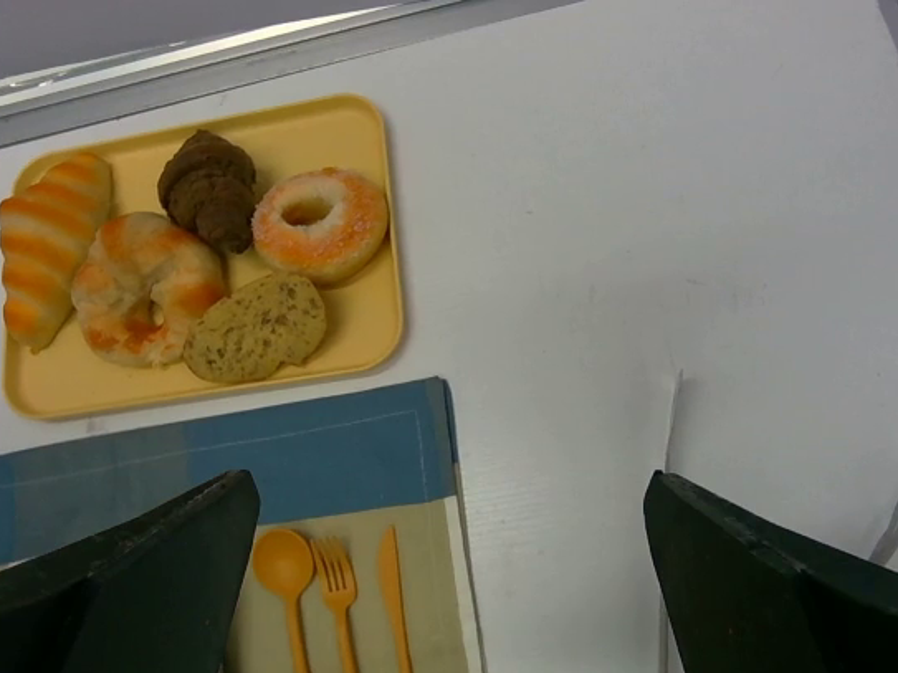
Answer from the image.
Which side of the bread seen at (48, 224), left or right from the camera's view, can a gripper come in from sideways with no risk of bumping the glazed doughnut seen at (321, 224)?
left
Is the bread seen at (48, 224) closer to the image's right edge than to its left edge?
no
